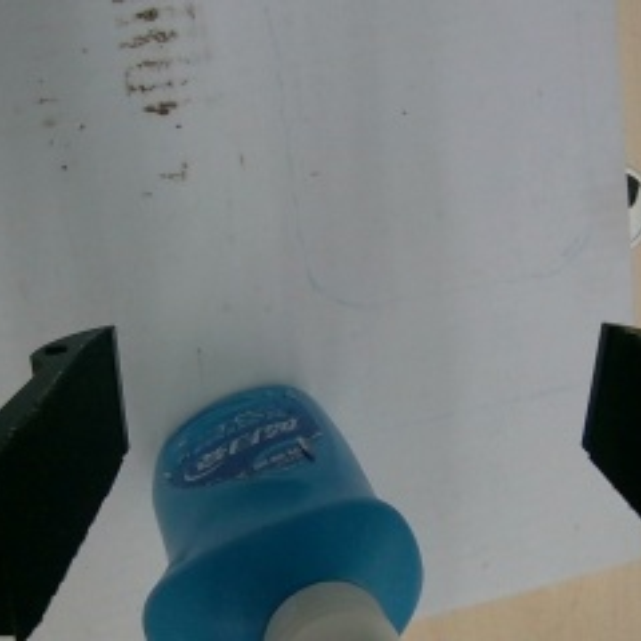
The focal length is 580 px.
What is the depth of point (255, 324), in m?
0.32
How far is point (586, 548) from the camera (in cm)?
37.3
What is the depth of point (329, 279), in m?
0.32
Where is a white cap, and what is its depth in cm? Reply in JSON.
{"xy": [329, 612], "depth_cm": 13.3}
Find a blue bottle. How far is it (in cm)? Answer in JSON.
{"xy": [295, 567], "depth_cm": 15.0}
